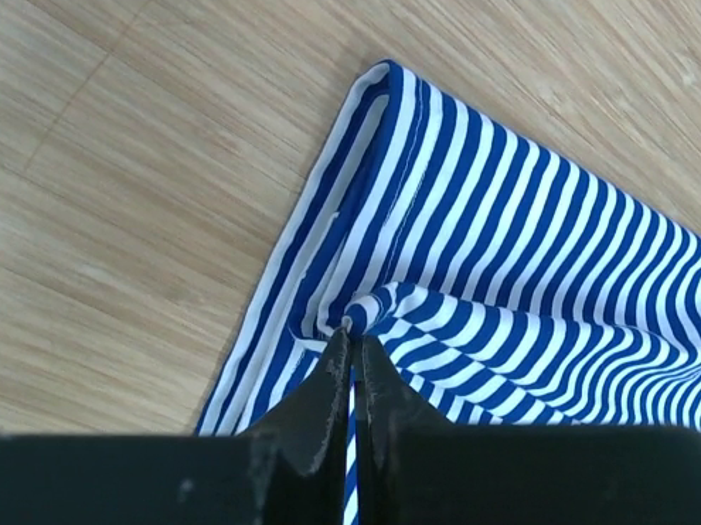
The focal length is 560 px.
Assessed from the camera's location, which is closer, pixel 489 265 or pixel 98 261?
pixel 98 261

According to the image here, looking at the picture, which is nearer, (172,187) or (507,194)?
(172,187)

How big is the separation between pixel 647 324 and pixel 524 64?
11.7 centimetres

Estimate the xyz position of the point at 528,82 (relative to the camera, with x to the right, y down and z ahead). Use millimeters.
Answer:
(59, -59, 182)

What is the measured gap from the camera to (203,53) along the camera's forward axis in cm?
15.0

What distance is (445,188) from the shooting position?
0.579 ft

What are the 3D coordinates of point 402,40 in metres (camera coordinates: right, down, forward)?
(0.016, -0.066, 0.166)

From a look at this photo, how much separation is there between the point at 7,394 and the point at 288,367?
7.9cm

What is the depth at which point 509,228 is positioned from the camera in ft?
0.616

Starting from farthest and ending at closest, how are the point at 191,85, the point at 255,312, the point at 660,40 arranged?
the point at 660,40 > the point at 255,312 > the point at 191,85

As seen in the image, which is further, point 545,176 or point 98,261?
point 545,176

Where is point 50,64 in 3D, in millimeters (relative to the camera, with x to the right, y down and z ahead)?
(-75, -49, 141)

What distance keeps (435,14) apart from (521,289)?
96 millimetres

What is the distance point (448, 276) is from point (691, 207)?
113 millimetres

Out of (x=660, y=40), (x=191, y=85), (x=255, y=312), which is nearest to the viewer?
(x=191, y=85)

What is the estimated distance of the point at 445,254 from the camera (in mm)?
184

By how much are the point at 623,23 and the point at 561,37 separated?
0.026m

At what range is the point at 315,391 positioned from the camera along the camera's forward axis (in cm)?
10.0

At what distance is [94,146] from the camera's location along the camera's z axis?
14.8cm

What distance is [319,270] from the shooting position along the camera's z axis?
0.172 meters

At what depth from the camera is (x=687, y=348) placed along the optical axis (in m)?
0.227

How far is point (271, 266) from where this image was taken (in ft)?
0.559

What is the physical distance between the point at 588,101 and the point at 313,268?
0.112 m
